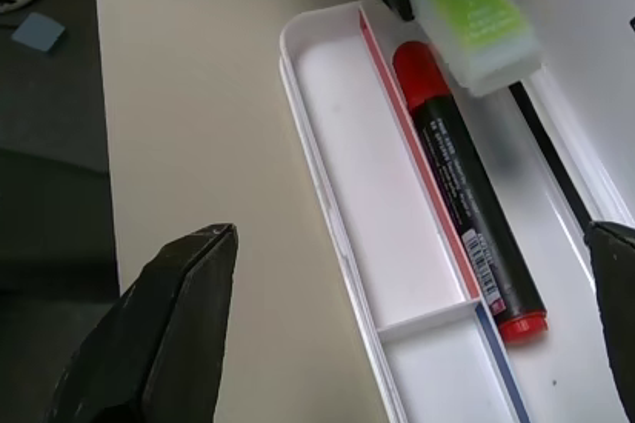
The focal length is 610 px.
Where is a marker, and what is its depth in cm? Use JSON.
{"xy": [503, 276], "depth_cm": 19.3}
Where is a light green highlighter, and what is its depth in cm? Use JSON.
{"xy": [475, 26], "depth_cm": 17.4}
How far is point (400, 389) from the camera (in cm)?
19.2
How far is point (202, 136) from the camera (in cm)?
23.7
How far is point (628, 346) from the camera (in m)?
0.103
